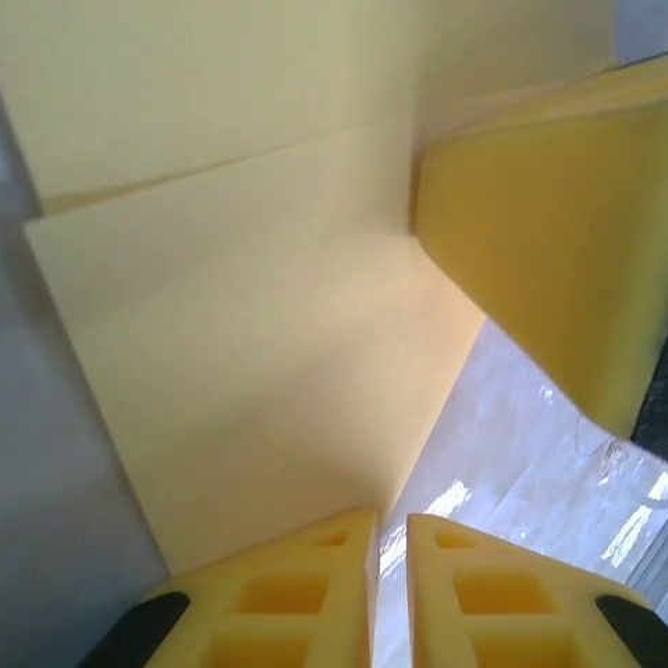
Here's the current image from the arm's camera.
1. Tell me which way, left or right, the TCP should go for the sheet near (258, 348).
left
